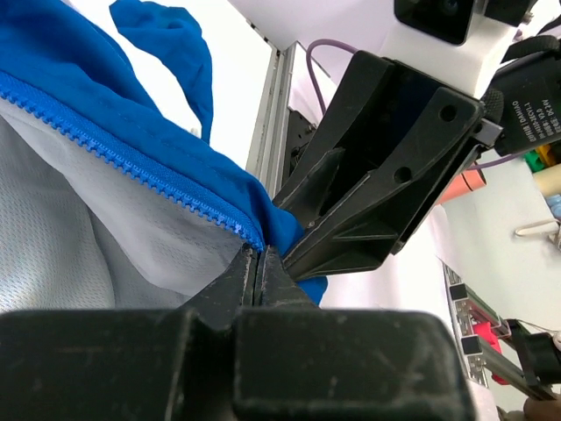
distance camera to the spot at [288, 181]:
17.8 centimetres
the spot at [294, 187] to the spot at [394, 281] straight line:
42.4 centimetres
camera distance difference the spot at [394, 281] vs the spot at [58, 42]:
38.2 centimetres
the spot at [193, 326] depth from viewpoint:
4.0 centimetres
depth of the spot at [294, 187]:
17.6 centimetres
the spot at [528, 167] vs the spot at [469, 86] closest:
The spot at [469, 86]
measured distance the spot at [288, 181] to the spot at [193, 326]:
14.2 centimetres
